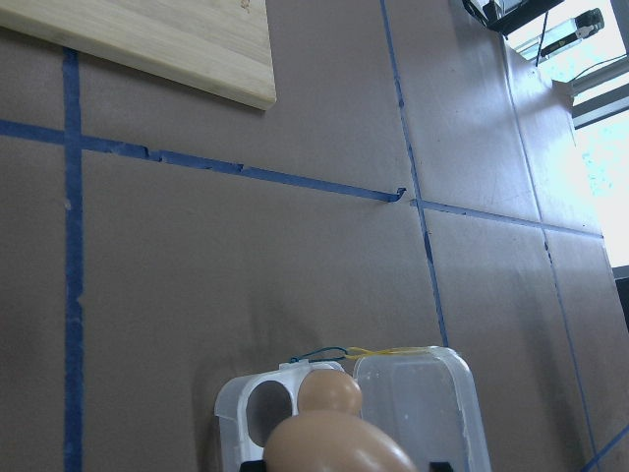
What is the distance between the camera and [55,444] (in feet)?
0.809

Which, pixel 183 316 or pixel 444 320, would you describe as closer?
pixel 183 316

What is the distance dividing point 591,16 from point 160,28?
45.85 inches

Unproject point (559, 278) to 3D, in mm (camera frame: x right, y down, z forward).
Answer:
(454, 74, 848)

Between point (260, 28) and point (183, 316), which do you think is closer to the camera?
point (183, 316)

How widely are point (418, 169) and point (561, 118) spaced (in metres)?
0.767

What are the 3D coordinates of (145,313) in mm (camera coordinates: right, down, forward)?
(-111, 49, 299)

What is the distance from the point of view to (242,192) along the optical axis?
14.96 inches

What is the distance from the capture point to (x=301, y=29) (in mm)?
491

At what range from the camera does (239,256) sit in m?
0.361

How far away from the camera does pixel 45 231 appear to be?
0.885 ft

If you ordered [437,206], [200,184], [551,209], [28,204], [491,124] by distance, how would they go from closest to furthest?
[28,204]
[200,184]
[437,206]
[491,124]
[551,209]

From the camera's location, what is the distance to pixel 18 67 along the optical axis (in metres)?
0.282

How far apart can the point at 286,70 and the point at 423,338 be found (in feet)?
1.045

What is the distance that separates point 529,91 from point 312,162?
77.7 centimetres

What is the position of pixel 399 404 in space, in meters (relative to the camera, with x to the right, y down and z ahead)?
(0.066, 0.129, 0.356)

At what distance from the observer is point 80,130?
0.299 m

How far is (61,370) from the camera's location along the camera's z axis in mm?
258

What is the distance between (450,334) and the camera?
545 millimetres

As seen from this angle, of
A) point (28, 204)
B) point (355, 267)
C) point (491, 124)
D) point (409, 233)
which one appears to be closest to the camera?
point (28, 204)

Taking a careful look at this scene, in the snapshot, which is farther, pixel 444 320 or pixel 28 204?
pixel 444 320

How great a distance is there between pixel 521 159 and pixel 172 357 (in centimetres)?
77.6

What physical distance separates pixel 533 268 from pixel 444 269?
0.942 feet
